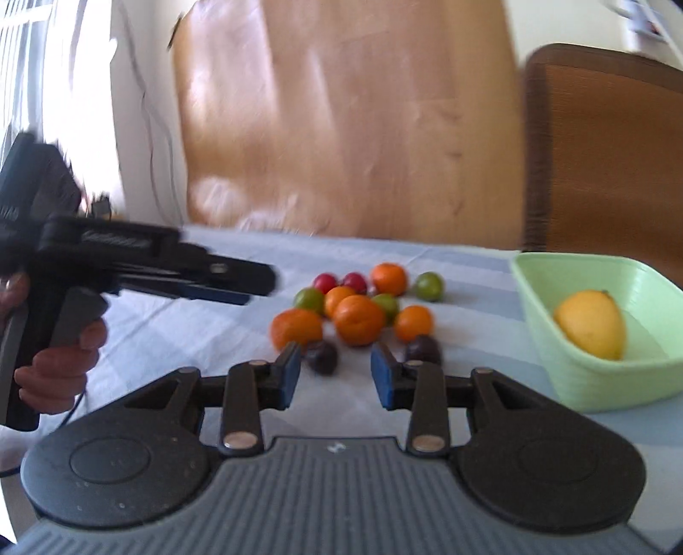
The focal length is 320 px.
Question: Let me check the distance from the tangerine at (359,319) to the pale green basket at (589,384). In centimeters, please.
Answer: 16.7 centimeters

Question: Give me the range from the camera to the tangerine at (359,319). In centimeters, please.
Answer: 23.7 centimeters

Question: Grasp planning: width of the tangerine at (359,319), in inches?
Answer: 1.5 inches

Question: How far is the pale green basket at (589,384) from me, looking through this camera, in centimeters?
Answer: 12.2 centimeters

